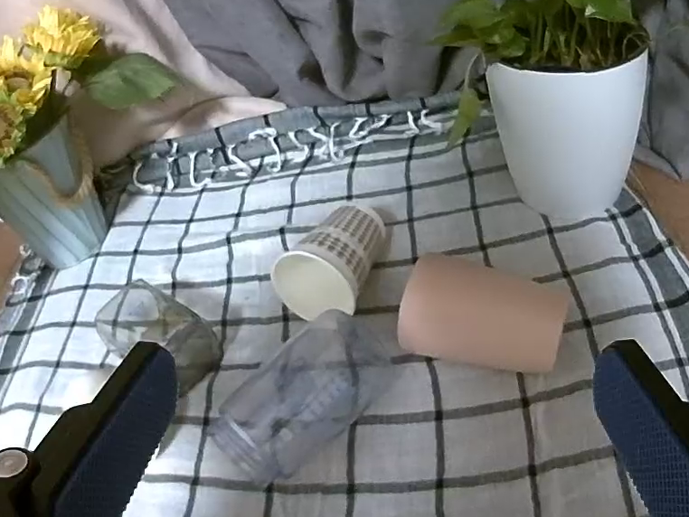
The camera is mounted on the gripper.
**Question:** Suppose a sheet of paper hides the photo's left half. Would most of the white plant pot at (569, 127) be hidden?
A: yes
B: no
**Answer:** B

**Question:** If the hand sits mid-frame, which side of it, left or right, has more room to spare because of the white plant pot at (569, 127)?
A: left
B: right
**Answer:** A

